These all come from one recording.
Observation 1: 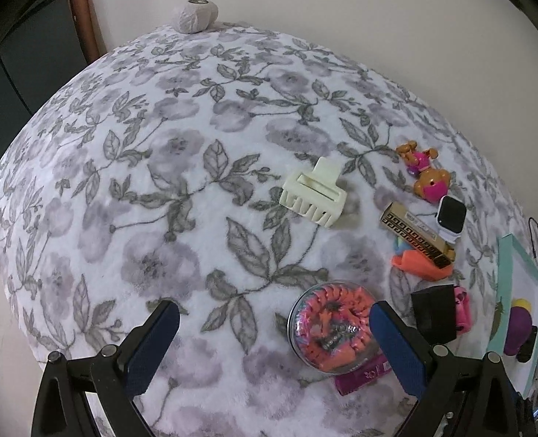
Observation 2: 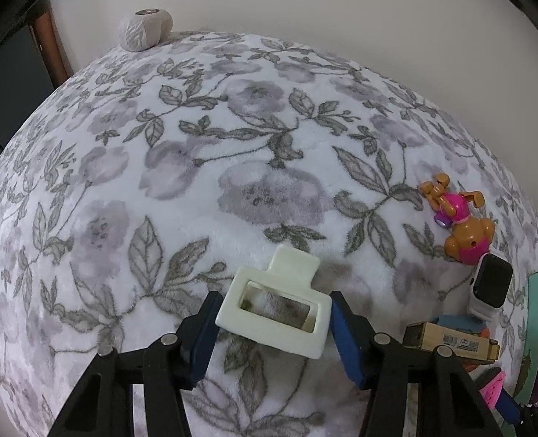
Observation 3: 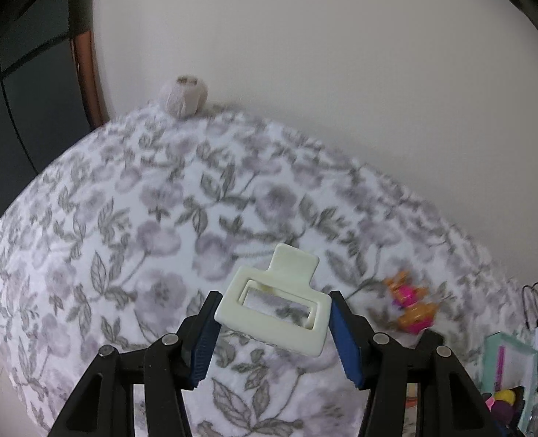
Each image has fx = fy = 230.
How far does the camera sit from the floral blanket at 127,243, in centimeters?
24.3
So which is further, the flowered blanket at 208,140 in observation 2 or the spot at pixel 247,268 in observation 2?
flowered blanket at 208,140 in observation 2
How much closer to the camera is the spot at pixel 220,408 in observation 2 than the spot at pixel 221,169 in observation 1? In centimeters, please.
11.8
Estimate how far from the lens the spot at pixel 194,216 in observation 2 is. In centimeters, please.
14.2
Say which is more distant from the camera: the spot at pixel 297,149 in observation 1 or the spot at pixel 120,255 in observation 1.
spot at pixel 297,149 in observation 1
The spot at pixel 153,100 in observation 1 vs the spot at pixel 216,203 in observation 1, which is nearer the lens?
spot at pixel 216,203 in observation 1
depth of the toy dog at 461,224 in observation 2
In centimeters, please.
12.5
